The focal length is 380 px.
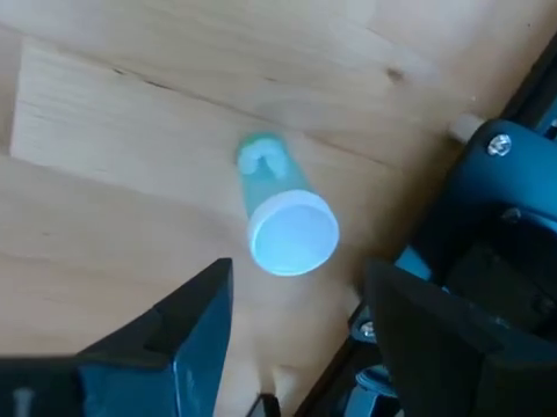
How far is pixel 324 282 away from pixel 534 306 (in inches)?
3.87

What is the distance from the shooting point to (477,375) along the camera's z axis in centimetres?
6.3

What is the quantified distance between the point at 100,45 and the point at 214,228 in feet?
0.292

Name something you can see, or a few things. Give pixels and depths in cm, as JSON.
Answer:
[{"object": "green-tinted medicine bottle", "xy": [282, 214], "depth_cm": 10.4}]

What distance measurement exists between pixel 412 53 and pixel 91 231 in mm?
158

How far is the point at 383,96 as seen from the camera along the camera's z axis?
15.6cm

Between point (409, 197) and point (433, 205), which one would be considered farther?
point (409, 197)

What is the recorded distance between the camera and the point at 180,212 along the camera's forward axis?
17.0 centimetres

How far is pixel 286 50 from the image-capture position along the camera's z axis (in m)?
0.140

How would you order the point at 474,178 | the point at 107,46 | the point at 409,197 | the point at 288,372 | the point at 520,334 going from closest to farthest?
the point at 520,334 < the point at 107,46 < the point at 474,178 < the point at 409,197 < the point at 288,372

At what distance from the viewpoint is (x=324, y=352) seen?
0.792 feet

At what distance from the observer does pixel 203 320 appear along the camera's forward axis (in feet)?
0.230

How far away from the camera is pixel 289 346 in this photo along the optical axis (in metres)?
0.233

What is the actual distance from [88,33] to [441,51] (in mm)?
133

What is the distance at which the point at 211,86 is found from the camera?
14.2 centimetres

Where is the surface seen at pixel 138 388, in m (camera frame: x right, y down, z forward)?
(-0.017, 0.022, 0.046)

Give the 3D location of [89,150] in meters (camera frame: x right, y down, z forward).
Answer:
(-0.076, -0.024, 0.148)

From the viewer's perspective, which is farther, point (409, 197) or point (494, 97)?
point (409, 197)
